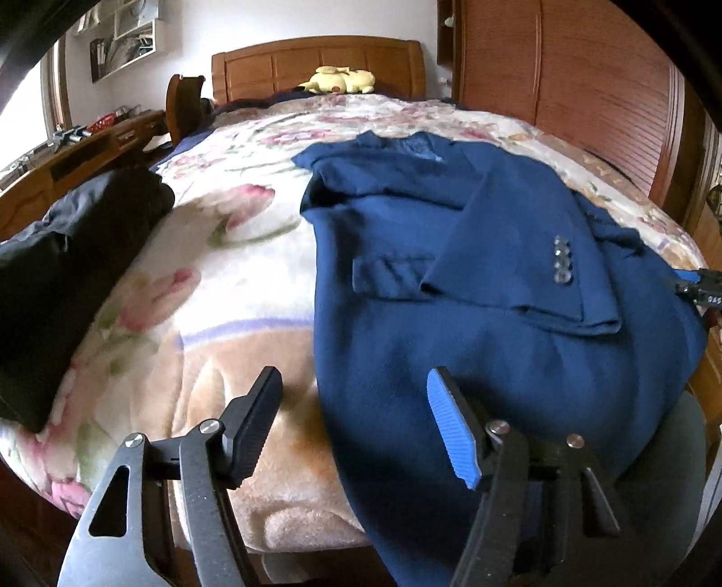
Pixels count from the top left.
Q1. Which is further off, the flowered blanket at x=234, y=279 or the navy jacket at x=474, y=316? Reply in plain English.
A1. Farther: the flowered blanket

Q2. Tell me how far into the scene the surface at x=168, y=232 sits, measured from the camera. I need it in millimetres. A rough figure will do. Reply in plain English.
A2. 278 mm or so.

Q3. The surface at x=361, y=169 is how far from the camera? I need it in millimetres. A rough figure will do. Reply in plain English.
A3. Close to 284 mm.

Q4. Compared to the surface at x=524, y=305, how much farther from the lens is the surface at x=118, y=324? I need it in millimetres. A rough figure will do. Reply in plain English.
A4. 28 mm more distance.

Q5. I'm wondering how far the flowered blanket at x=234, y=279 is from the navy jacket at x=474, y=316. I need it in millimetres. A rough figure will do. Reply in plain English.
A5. Best guess: 167 mm.

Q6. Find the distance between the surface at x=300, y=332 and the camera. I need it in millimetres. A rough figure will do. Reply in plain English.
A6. The depth is 147 mm.

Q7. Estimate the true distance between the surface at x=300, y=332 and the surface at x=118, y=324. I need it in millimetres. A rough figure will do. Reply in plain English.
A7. I get 160 mm.

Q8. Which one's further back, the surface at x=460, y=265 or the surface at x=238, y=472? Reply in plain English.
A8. It's the surface at x=460, y=265.

